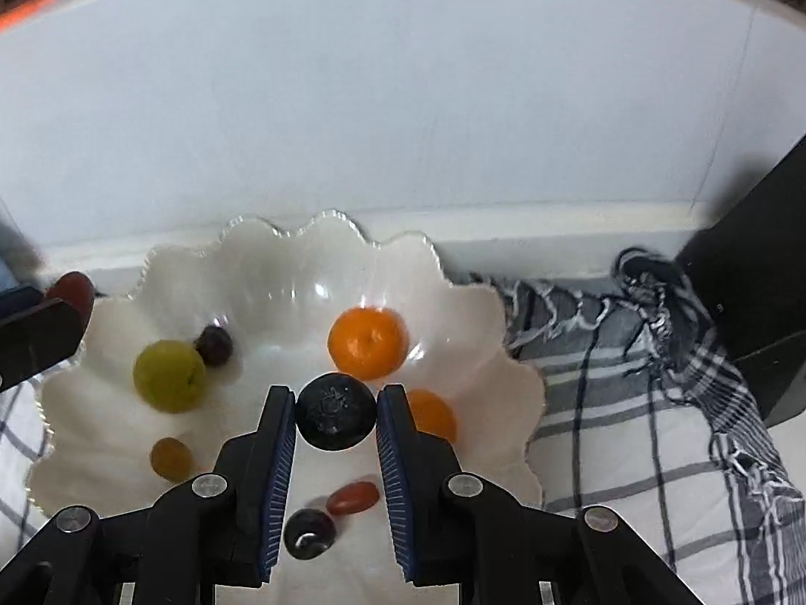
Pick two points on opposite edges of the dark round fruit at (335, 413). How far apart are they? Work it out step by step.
Physical size ≈ 2.1 cm
Edges: (318, 378), (352, 445)
Size in the image = √((352 − 318)² + (445 − 378)²) = 75 px
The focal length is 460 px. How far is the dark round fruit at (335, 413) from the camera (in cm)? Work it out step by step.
Depth = focal length × physical size ÷ size in the image = 460 × 2.1 ÷ 75 = 12.9 cm
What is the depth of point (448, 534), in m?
0.072
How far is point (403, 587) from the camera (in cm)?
18.5
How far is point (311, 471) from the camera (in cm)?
25.7
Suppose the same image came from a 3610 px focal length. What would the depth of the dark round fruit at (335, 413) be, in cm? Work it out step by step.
Depth = focal length × physical size ÷ size in the image = 3610 × 2.1 ÷ 75 = 101.1 cm
